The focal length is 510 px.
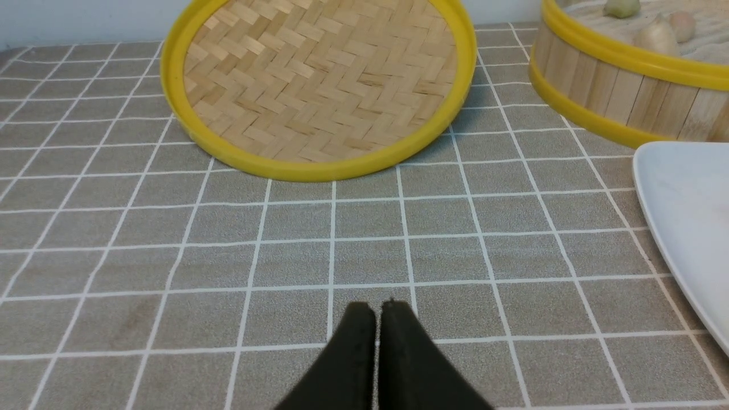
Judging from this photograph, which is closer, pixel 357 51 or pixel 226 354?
pixel 226 354

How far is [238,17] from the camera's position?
46.9 centimetres

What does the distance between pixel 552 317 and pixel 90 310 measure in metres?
0.26

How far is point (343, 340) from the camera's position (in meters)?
0.10

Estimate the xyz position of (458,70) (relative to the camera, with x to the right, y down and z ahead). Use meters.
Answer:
(0.074, -0.114, 0.416)

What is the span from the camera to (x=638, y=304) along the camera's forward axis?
0.28 meters

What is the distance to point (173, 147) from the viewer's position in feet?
1.34

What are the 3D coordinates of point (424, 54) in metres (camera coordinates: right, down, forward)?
(0.049, -0.133, 0.439)

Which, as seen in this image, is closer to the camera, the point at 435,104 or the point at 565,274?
the point at 565,274

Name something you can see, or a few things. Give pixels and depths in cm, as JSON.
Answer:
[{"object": "plate", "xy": [683, 205], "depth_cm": 33.2}]

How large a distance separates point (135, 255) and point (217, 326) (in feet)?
0.27

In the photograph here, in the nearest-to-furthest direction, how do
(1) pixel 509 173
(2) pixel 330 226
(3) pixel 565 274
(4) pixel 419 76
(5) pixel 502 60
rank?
(3) pixel 565 274
(2) pixel 330 226
(1) pixel 509 173
(4) pixel 419 76
(5) pixel 502 60

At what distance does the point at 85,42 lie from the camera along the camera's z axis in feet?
1.84

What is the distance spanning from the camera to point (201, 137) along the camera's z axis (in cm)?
38.6

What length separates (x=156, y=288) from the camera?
301 mm

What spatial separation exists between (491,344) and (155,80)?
15.83 inches

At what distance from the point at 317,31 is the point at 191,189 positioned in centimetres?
19.9

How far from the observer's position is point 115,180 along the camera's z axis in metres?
0.38
